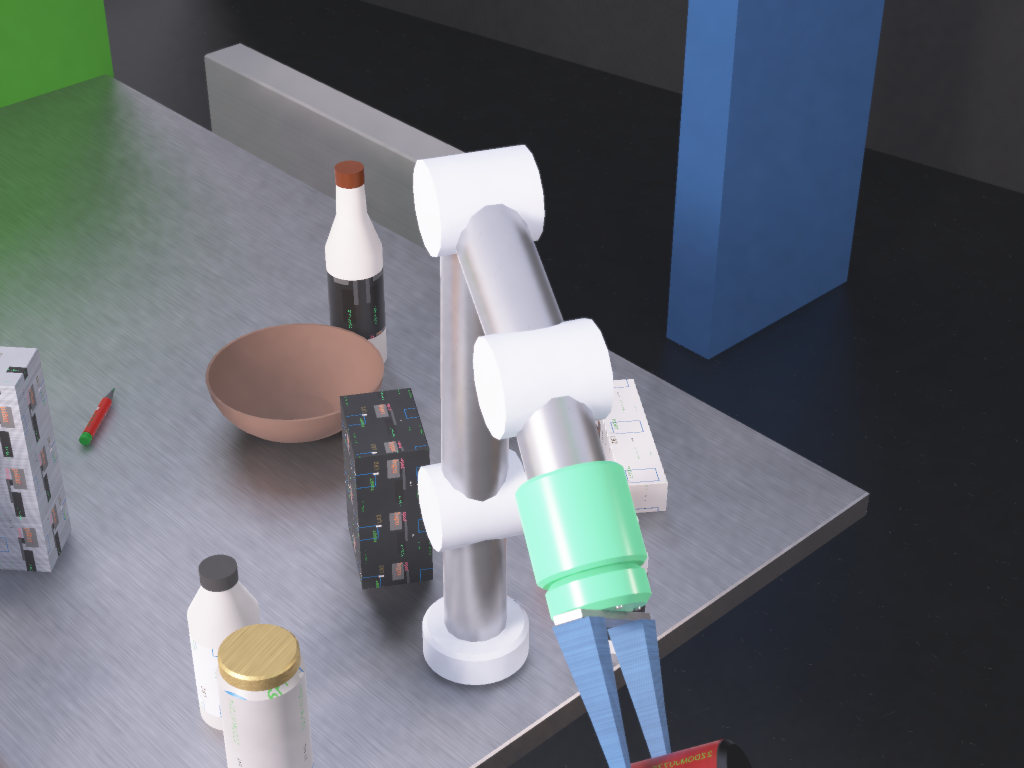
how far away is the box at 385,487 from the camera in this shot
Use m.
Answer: About 1.46 m from the camera.
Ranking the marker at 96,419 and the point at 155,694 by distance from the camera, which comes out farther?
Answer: It's the marker at 96,419.
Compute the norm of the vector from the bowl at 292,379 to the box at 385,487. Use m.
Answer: The distance is about 0.36 m.
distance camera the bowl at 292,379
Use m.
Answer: 1.78 m, roughly.
